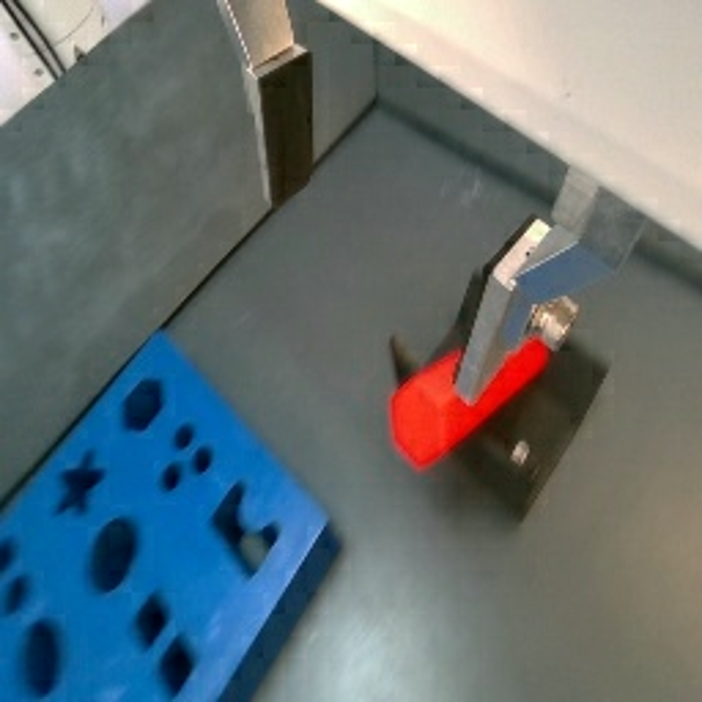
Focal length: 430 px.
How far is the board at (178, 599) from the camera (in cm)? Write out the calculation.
Physical size ≈ 24.1 cm
Endpoints: (34, 477), (264, 673)
Size in the image = √((264 − 34)² + (673 − 477)²) = 302 px
Distance from the camera = focal length × physical size / size in the image = 430 × 24.1 / 302 = 34.3 cm
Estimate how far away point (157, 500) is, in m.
0.336
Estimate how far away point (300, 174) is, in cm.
14.2
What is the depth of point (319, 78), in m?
0.524
